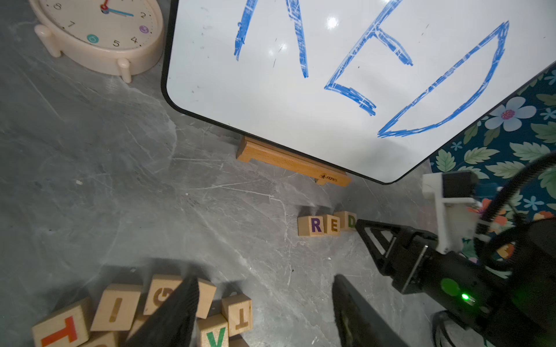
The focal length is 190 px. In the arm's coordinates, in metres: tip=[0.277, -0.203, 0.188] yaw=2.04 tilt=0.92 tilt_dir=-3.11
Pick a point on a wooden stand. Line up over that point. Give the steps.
Wooden stand: at (253, 149)
Going straight down, the gripper lands at: (198, 261)
Offset right in the picture ≈ 0.041 m
Offset up in the picture ≈ 0.126 m
Picture right, in the arm's axes = (cos(yaw), sin(yaw)) = (cos(2.04), sin(2.04)) = (-0.452, 0.892)
Picture up, in the arm's axes = (-sin(yaw), cos(yaw)) = (-0.892, -0.452)
Move = offset right * picture right + offset up * picture up = 0.041 * (-0.452, 0.892) + 0.126 * (-0.892, -0.452) = (-0.131, -0.020) m
Target = tip + move = (0.277, -0.203) + (-0.131, -0.020) = (0.146, -0.223) m
Distance to move = sqrt((-0.131)^2 + (-0.020)^2) = 0.133 m
Lined up already (within 0.02 m)? 0.133 >= 0.02, so no
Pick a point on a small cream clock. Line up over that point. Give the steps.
Small cream clock: at (107, 34)
Going straight down, the gripper lands at: (198, 261)
Offset right in the picture ≈ -0.135 m
Offset up in the picture ≈ 0.233 m
Picture right, in the arm's axes = (cos(yaw), sin(yaw)) = (cos(2.04), sin(2.04)) = (-0.452, 0.892)
Picture up, in the arm's axes = (-sin(yaw), cos(yaw)) = (-0.892, -0.452)
Move = offset right * picture right + offset up * picture up = -0.135 * (-0.452, 0.892) + 0.233 * (-0.892, -0.452) = (-0.147, -0.226) m
Target = tip + move = (0.277, -0.203) + (-0.147, -0.226) = (0.130, -0.429) m
Distance to move = sqrt((-0.147)^2 + (-0.226)^2) = 0.270 m
Lined up already (within 0.02 m)? 0.270 >= 0.02, so no
